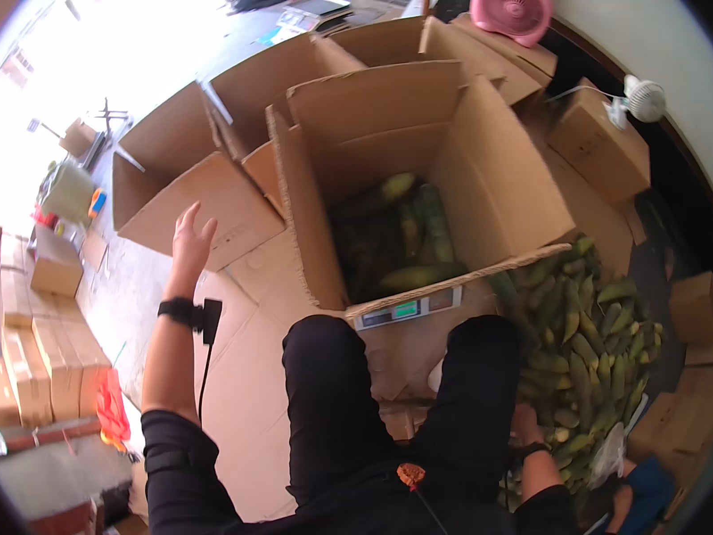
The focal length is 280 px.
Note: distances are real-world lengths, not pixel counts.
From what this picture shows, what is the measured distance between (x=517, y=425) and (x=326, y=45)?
38.55 inches

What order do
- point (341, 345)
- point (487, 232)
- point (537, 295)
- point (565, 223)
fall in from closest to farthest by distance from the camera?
point (565, 223) → point (341, 345) → point (487, 232) → point (537, 295)

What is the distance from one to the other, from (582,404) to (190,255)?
119.0cm

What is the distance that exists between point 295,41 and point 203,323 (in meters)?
0.694

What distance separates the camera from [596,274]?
81.2cm

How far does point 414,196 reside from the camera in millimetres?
716

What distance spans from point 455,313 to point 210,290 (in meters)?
0.852

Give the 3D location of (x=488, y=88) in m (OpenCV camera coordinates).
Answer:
(0.218, -0.299, 0.347)

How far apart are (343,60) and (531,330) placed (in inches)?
37.72

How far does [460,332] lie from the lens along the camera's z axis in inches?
17.76

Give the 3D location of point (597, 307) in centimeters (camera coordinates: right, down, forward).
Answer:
(91.6, 15.3, 73.7)

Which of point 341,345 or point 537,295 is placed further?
point 537,295

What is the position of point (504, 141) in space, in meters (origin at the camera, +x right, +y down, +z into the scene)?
(0.237, -0.202, 0.362)

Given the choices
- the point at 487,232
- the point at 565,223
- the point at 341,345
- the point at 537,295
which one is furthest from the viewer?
the point at 537,295

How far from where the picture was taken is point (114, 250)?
103.4 centimetres

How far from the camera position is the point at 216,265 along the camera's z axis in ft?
3.043

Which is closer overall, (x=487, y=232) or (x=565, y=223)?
(x=565, y=223)

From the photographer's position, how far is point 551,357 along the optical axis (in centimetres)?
72.3

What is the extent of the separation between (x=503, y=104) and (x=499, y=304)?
68.4 cm

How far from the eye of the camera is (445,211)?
706 mm

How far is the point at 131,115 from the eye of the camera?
1.231 m

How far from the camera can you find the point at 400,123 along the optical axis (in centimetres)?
48.8
